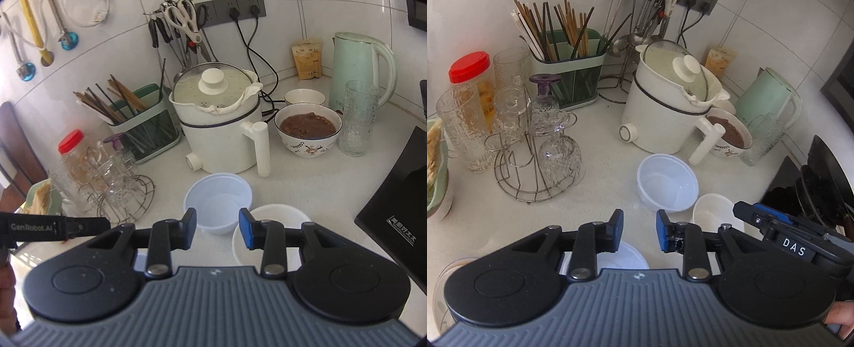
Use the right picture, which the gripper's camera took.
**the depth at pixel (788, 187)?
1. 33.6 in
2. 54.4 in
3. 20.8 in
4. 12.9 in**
3.

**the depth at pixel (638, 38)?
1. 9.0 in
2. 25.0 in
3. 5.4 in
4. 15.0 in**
4.

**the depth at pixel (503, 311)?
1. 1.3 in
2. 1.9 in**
1.

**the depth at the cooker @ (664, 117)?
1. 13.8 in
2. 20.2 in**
1.

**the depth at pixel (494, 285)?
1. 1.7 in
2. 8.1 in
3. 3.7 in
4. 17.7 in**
1.

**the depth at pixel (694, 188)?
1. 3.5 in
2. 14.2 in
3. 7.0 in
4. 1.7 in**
2.

